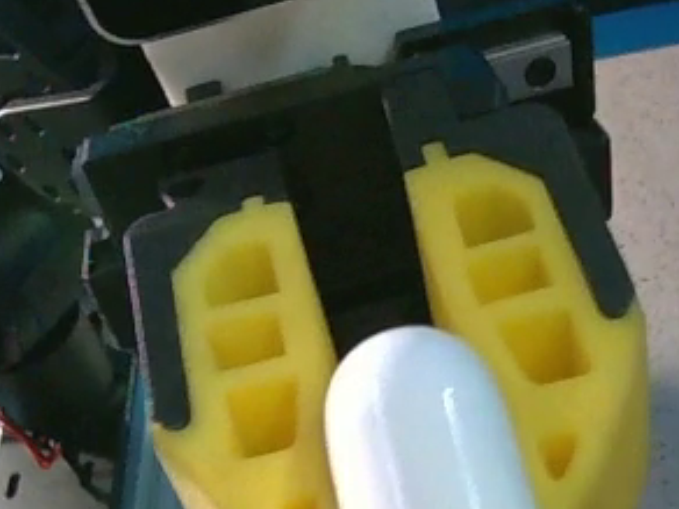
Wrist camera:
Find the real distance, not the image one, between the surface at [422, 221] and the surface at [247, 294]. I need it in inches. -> It's about 1.1 inches.
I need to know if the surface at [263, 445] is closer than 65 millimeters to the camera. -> no
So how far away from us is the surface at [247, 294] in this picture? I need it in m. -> The depth is 0.136 meters.
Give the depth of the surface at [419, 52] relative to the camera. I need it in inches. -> Roughly 6.6 inches from the viewpoint.
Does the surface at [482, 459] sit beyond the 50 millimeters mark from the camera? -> yes
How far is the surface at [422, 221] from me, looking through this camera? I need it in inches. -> Estimated at 5.2 inches.
